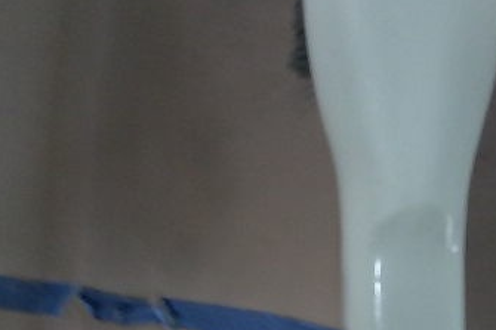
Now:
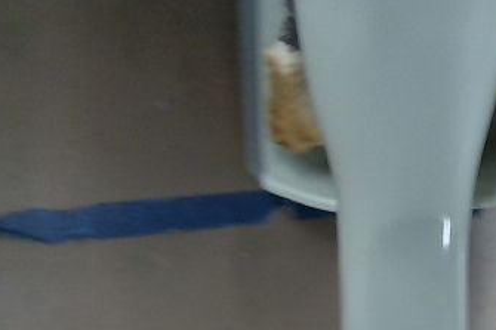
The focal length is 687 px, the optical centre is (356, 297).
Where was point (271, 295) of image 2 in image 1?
out of view
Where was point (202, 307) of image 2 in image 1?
out of view
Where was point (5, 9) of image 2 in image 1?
hidden
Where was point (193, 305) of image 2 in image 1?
out of view
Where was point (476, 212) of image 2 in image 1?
out of view
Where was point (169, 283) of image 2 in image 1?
out of view
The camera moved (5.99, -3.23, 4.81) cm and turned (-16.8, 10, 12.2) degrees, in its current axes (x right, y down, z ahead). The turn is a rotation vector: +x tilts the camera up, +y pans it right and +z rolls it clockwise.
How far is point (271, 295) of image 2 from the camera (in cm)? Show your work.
In image 1: out of view, so can't triangulate
Estimated depth ~ 21.4 cm
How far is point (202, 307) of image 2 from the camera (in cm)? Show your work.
In image 1: out of view, so can't triangulate
Estimated depth ~ 20.7 cm
